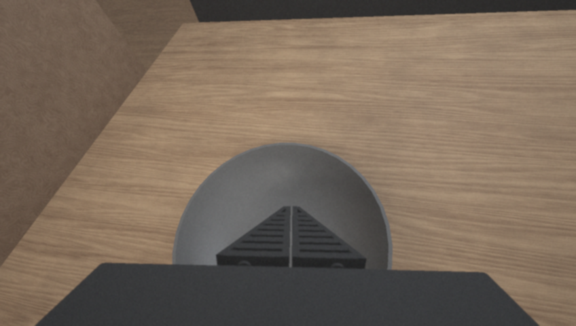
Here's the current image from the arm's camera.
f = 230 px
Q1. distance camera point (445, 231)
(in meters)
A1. 0.219 meters

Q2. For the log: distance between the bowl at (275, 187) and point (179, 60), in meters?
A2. 0.342 meters

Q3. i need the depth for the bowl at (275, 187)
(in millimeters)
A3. 257 millimeters

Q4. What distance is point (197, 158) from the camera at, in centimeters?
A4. 30.2 centimeters

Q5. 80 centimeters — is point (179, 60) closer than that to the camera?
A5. yes

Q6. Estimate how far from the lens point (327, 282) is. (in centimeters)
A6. 7.3 centimeters

